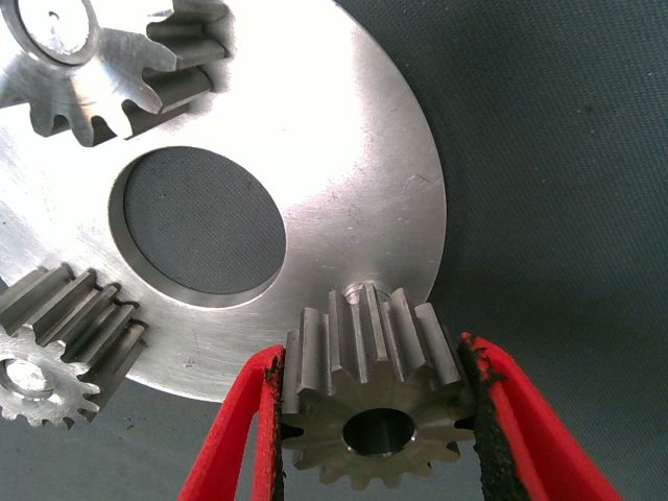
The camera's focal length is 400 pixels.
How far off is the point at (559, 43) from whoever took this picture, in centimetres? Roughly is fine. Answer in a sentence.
Looking through the camera, the point at (559, 43) is about 9 centimetres away.
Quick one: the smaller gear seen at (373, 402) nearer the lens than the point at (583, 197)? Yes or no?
yes
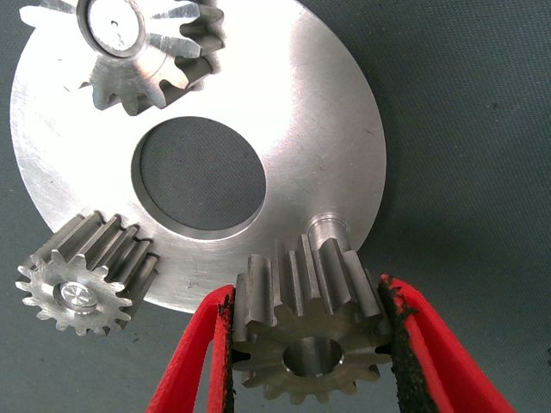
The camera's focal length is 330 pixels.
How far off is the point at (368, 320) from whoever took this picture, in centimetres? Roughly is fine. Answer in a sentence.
Looking through the camera, the point at (368, 320) is about 8 centimetres away.
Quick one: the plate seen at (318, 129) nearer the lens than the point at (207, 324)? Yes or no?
no
